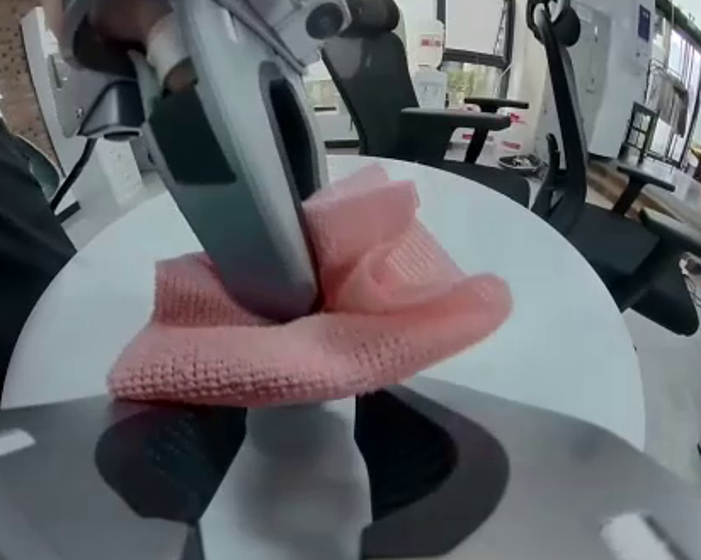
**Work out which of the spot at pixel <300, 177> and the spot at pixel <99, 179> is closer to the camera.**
spot at pixel <300, 177>

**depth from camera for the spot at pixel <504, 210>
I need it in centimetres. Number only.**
27.4

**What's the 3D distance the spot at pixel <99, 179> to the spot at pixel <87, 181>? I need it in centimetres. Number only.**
20.0

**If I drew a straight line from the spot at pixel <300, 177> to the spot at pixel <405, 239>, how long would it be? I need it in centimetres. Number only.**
5.9

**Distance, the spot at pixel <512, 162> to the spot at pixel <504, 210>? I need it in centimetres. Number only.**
277.7

